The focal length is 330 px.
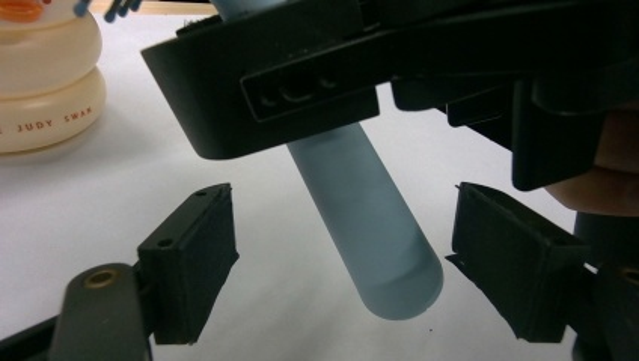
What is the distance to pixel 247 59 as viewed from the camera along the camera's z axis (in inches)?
1.74

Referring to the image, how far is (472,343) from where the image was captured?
0.178 metres

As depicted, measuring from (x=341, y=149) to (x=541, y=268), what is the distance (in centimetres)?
5.8

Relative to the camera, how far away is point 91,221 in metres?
0.160

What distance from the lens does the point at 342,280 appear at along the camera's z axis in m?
0.183

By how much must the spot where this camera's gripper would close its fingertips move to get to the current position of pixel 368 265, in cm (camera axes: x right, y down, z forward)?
(0.4, 1.7, -2.0)

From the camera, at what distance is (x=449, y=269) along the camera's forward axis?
0.707 feet

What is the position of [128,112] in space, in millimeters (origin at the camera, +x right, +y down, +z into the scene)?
(-134, -48, 229)

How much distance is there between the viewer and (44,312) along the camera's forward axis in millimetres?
126

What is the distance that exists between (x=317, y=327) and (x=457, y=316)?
0.282ft

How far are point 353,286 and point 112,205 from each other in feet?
0.447

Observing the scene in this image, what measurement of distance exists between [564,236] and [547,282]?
0.012 metres

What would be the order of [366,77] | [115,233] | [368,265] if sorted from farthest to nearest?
[115,233]
[368,265]
[366,77]

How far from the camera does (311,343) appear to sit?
0.152m

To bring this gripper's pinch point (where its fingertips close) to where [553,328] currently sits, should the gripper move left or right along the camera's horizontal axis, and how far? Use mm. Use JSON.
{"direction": "right", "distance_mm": 51}

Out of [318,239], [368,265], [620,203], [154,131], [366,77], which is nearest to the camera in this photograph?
[366,77]

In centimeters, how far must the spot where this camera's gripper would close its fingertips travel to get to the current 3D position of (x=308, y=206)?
10.6

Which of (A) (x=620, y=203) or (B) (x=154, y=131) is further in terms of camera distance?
(B) (x=154, y=131)

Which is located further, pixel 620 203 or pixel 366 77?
pixel 620 203

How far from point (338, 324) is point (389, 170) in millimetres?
149

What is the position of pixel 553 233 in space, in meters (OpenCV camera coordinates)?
(0.060, 0.014, 0.083)

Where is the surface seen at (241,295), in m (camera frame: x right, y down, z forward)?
(-0.037, 0.056, 0.158)

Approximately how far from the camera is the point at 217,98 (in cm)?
4.6

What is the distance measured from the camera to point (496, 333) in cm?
18.8

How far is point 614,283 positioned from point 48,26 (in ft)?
0.747

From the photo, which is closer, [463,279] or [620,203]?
[620,203]

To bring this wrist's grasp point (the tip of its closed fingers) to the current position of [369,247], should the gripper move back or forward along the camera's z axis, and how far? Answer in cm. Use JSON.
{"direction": "back", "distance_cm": 2.7}
